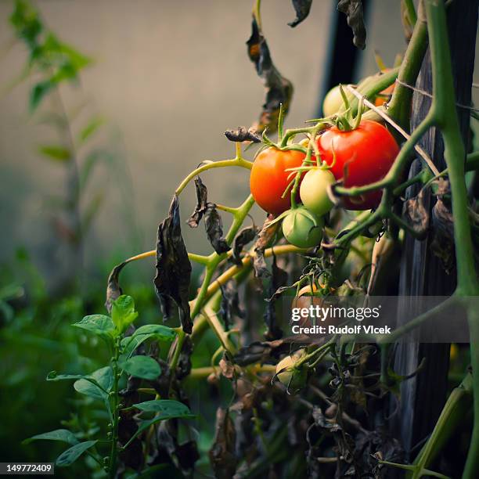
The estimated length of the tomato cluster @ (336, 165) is 10.2cm.
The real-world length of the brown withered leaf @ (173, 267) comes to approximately 10.1cm.
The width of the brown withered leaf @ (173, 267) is 2.5cm.
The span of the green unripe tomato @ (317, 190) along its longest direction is 3.0cm.
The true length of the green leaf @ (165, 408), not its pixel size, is 4.7cm.
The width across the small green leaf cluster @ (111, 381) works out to 11.5cm.
